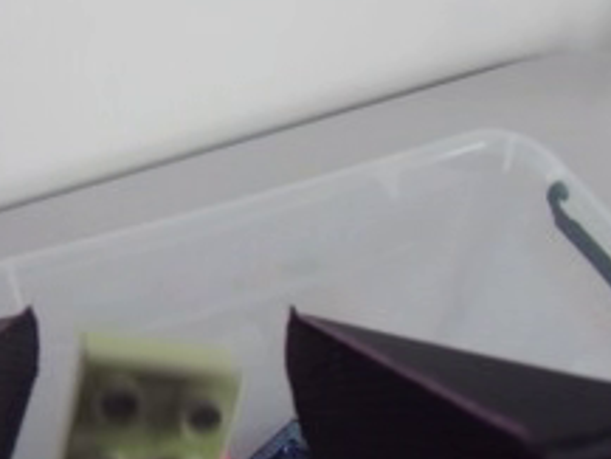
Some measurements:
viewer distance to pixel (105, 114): 45 centimeters
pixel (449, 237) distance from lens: 28 centimeters
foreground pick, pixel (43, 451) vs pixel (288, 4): pixel (43, 451)
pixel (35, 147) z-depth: 44 centimeters
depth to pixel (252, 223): 22 centimeters
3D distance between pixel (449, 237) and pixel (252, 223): 10 centimeters
